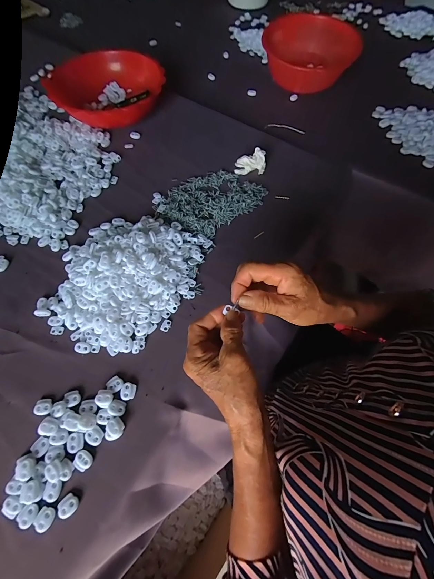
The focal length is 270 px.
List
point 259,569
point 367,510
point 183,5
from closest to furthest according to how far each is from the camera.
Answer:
point 367,510 → point 259,569 → point 183,5

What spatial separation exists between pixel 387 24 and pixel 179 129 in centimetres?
87.9

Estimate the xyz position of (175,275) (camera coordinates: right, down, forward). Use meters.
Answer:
(-0.067, -0.022, 0.426)

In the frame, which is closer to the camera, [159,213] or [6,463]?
[6,463]

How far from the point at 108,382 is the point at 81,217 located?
309mm

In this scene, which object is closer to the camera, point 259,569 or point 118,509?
point 259,569

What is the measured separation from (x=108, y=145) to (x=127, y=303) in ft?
1.29

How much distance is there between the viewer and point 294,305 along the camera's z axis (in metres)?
0.27

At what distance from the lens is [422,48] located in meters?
0.81

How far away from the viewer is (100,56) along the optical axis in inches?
24.38

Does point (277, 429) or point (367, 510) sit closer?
point (367, 510)

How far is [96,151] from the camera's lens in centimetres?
56.1

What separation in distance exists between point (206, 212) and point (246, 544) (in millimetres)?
455

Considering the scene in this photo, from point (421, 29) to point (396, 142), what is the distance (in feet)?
1.89

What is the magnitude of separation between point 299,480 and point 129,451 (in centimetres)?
22.7

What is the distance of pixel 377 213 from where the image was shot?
608 mm

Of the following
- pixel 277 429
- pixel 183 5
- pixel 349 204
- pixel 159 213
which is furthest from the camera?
pixel 183 5

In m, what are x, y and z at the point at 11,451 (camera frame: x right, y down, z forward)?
(-0.254, 0.200, 0.331)

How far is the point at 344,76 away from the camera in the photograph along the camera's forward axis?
0.64 metres

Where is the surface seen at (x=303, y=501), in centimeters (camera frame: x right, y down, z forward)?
(6.0, 14.6, 18.5)

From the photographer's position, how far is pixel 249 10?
36.90 inches

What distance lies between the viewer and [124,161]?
0.57 m

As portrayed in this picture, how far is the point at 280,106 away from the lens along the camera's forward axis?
0.75 metres
